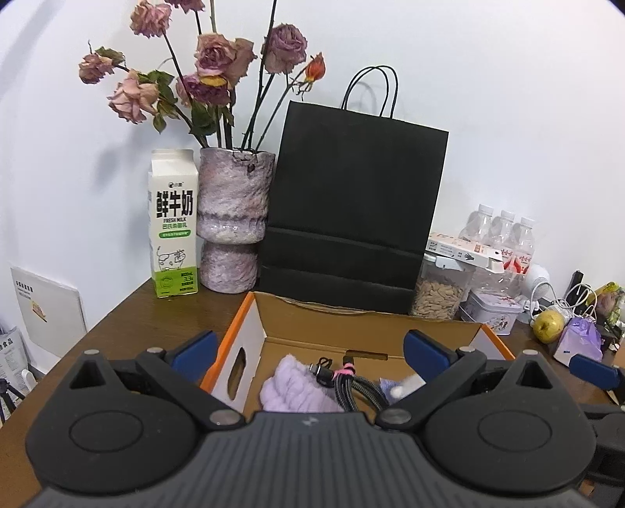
1. Identify whichever of the open cardboard box seen at (332, 324) and the black paper bag seen at (352, 203) lies farther from the camera.
the black paper bag
2. Can you tell how far the milk carton seen at (174, 223) is from the camera?
40 cm
3. In terms of distance from the camera, does the lilac fluffy cloth seen at (293, 387) exceed the spot at (138, 187)?
no
4. Is the spot at (222, 304) in excess of 78 cm from the lens?
no
5. Do you think the spot at (434, 58) or the spot at (154, 433) is closer to the camera?
the spot at (154, 433)
6. What's the depth of the spot at (443, 74) in this frame?
44 cm
